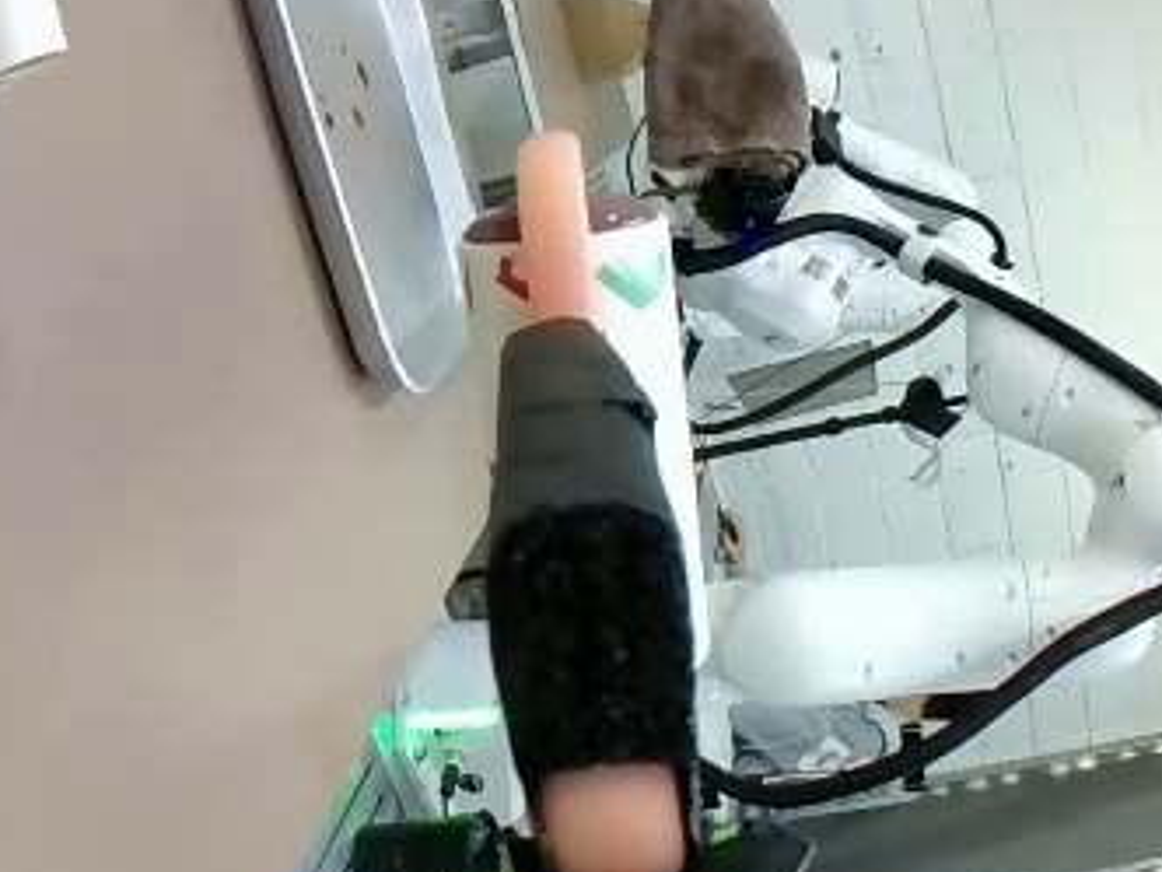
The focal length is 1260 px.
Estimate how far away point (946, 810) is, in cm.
454.3
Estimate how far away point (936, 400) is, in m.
2.635
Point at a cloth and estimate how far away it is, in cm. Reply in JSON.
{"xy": [726, 92], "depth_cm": 84.9}
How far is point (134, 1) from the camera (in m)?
0.519
